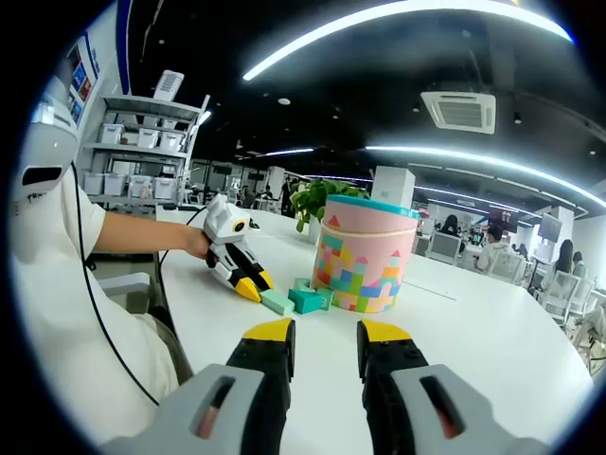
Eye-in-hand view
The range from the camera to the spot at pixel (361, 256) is 335 millimetres.
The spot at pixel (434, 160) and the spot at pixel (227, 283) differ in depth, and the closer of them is the spot at pixel (227, 283).
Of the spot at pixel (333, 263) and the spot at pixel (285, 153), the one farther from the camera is the spot at pixel (285, 153).
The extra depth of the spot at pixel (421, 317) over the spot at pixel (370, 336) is 259 millimetres.
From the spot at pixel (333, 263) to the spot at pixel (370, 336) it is 274 millimetres.
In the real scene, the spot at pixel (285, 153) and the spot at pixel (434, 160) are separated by 3914 millimetres, point to point.
